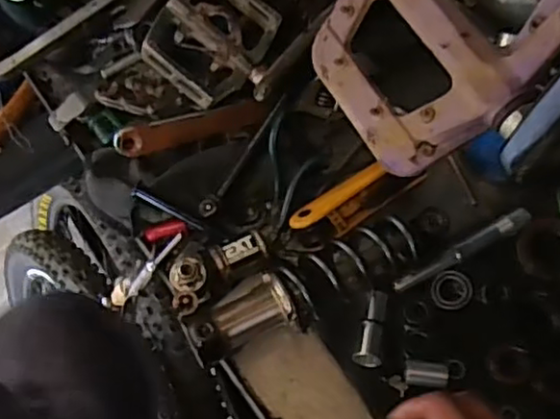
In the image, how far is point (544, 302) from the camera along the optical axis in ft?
1.761

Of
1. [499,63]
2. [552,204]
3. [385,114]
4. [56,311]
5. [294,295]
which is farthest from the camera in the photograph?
[552,204]

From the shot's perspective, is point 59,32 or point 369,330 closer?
point 369,330

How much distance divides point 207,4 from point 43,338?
33.7cm

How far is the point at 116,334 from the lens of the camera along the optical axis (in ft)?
1.132

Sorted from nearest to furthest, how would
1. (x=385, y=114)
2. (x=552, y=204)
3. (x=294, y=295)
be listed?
(x=385, y=114) → (x=294, y=295) → (x=552, y=204)

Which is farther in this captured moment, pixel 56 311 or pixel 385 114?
pixel 56 311

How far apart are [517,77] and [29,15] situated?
19.21 inches

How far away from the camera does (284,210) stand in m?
0.564

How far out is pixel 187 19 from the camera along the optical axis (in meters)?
0.554

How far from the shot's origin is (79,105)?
621 mm

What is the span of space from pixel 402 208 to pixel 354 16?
303mm

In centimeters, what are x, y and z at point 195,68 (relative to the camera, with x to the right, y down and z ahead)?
(-8.2, -13.7, 64.0)

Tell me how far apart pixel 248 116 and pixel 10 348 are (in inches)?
12.45

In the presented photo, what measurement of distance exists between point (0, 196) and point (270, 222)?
443 mm

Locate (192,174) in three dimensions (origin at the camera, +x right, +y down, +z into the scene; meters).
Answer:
(-0.077, -0.031, 0.572)

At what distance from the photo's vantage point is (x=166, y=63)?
1.819ft

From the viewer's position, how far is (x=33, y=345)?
0.339 meters

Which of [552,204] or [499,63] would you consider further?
[552,204]

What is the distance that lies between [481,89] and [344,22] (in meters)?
0.073

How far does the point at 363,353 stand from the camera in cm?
51.7

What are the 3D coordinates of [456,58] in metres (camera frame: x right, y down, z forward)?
(0.067, -0.057, 0.257)

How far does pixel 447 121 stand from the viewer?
0.261 m
